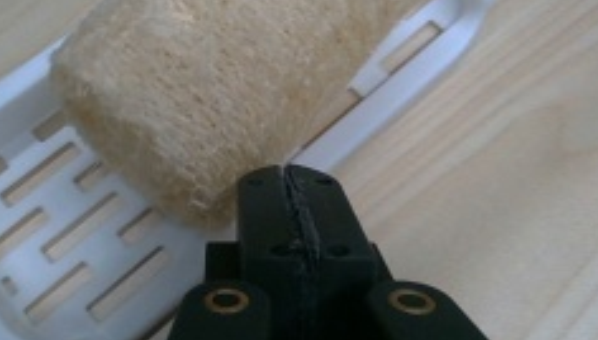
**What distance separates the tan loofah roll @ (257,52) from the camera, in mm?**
103 millimetres

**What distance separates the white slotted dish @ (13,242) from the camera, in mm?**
123 millimetres

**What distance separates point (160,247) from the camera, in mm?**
126 millimetres

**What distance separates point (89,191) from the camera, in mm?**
129 millimetres

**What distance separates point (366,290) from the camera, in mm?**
77 millimetres

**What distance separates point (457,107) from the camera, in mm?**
150 millimetres

